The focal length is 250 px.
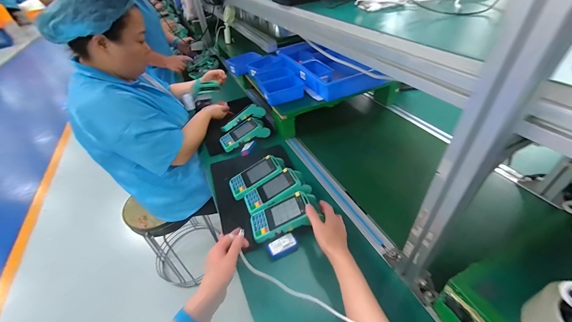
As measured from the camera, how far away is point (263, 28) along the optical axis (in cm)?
175.8

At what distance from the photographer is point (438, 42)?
0.50m

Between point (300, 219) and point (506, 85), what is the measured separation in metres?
0.43

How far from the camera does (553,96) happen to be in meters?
0.23

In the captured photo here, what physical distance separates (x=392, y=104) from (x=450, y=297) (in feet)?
2.44

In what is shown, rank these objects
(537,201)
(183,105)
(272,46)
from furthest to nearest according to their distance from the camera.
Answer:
1. (272,46)
2. (183,105)
3. (537,201)

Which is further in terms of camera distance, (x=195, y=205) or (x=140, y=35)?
(x=195, y=205)

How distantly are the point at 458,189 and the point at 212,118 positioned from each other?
2.621 feet

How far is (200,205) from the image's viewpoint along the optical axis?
3.076ft

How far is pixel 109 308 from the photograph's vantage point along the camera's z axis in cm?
143.4

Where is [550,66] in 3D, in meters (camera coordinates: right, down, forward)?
(0.225, -0.081, 0.209)

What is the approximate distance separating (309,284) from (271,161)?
1.097ft

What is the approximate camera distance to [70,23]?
1.900 ft

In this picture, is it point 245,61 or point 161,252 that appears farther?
point 161,252

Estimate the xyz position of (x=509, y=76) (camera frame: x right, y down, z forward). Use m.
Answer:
(0.199, -0.075, 0.219)

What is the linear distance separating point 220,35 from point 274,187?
1224mm

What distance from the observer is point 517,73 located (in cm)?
21.3

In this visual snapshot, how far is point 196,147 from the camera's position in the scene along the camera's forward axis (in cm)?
84.0

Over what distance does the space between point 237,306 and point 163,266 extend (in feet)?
2.81

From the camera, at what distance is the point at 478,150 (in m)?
0.27

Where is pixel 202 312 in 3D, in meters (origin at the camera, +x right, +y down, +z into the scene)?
(-0.146, 0.265, 0.430)

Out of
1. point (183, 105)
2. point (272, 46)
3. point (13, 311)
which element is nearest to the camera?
point (183, 105)

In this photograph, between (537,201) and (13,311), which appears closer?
(537,201)
